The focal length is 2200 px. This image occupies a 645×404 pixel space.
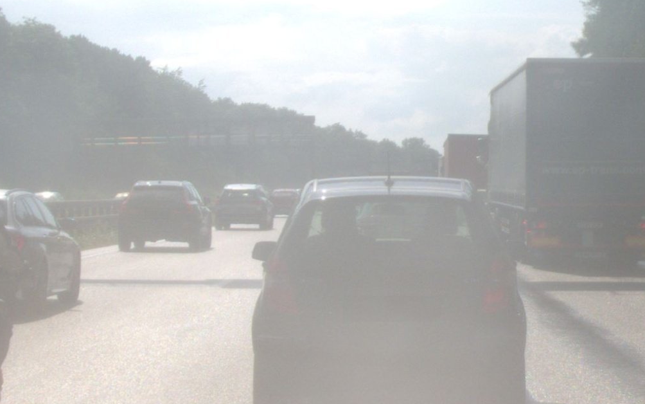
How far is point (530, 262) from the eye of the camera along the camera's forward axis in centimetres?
1351

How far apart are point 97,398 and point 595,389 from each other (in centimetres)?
372

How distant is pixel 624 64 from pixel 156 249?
13799 mm

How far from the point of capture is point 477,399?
44.4 feet

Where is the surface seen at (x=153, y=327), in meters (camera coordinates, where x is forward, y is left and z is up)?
(23.28, 1.78, -1.32)

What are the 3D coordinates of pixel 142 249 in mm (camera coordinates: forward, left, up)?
(50681, 4125, -1080)

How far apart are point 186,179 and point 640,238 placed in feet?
43.2

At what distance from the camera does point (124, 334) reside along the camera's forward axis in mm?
22145

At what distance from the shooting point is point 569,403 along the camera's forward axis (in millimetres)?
15315

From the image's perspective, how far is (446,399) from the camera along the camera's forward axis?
44.1 feet

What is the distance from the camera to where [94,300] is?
93.3 ft

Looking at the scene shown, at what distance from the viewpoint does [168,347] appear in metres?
20.5

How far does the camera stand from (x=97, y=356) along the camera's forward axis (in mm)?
19364

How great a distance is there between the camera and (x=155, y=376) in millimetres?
17458

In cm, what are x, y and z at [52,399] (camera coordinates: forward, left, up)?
(1570, 192, -139)
